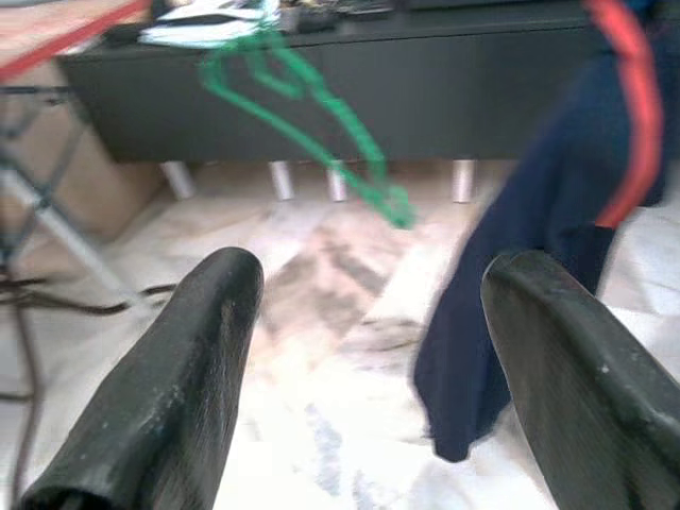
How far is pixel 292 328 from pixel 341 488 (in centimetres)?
36.8

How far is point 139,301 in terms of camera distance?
42.01 inches

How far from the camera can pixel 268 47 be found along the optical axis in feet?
3.159

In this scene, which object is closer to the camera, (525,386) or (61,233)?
(525,386)

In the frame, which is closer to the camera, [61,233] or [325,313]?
[61,233]

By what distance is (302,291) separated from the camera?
108.4 centimetres

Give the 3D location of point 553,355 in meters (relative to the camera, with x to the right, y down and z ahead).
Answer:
(0.036, 0.017, 0.073)

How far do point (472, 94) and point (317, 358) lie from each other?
0.686m

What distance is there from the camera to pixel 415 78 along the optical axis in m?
0.956

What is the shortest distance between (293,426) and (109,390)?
843mm

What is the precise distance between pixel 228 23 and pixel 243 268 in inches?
42.66

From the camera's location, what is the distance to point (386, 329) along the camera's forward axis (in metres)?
0.977

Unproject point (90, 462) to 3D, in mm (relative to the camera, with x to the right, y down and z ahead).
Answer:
(-33, 27, 56)

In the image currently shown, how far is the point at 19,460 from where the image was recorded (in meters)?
0.826

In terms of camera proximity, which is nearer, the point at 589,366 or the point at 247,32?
the point at 589,366

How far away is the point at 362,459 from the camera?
784mm

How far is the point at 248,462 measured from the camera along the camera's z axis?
0.801 meters

